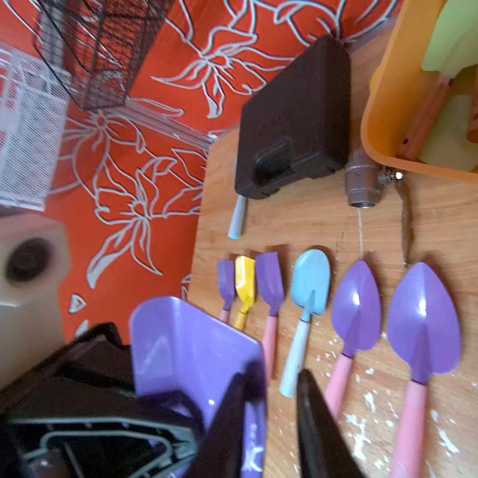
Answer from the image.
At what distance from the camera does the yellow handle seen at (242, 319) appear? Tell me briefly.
52.2 cm or so.
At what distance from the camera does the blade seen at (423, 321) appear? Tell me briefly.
27.8 cm or so.
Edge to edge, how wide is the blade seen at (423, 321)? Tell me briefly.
Close to 7.4 cm.
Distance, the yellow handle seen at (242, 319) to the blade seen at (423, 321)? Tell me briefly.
Looks like 33.3 cm.
